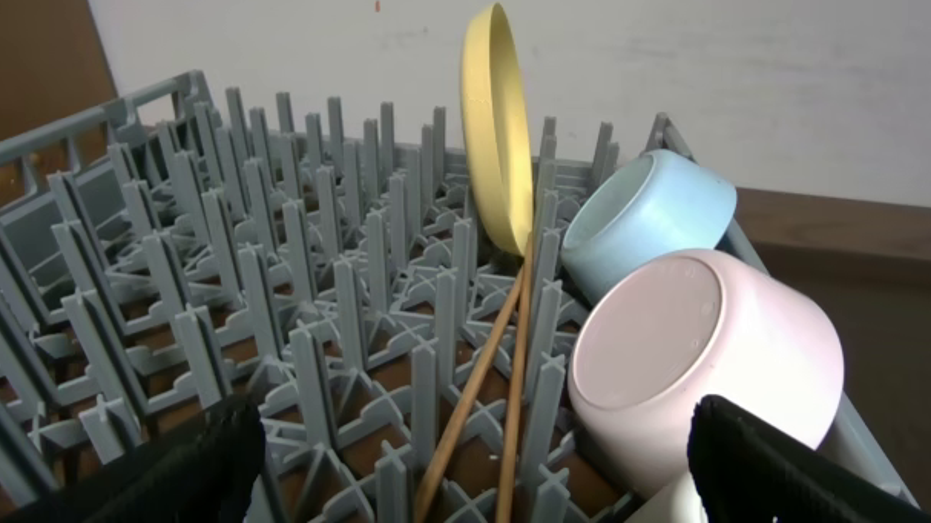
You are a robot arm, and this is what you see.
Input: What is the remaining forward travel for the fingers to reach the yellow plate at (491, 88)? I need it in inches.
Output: Roughly 9.2 inches.
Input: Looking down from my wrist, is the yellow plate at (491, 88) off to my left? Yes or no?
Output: No.
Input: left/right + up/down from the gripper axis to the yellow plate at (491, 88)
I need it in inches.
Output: 0.5 inches to the right / 1.1 inches up.
